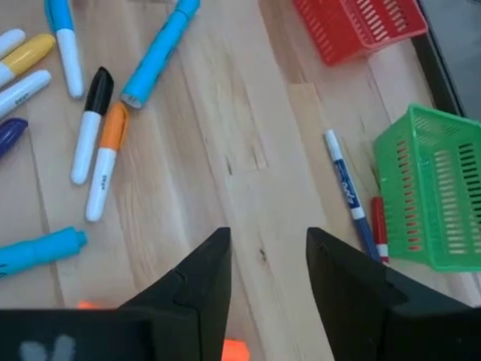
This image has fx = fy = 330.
Does the gripper overshoot the green basket @ column 444, row 221 with its fingertips when it advances 100 millimetres in its pointing direction? Answer in JSON.
Answer: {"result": false}
Say right or left: where is the green basket @ column 444, row 221 relative to the gripper jaws in the photo? Answer in JSON.
Answer: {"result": "right"}
